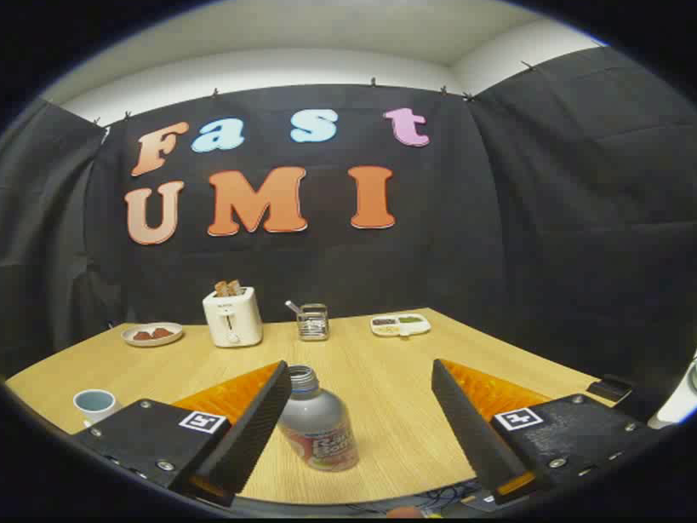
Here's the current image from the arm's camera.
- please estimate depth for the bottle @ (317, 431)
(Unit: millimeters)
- 204 millimeters, roughly.
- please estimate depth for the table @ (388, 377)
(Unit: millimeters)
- It's roughly 488 millimeters from the lens.
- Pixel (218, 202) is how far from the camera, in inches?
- Close to 35.1 inches.
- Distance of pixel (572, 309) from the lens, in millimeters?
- 709 millimeters from the camera.
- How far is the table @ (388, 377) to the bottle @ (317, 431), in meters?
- Around 0.314 meters.
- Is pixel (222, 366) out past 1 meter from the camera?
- no
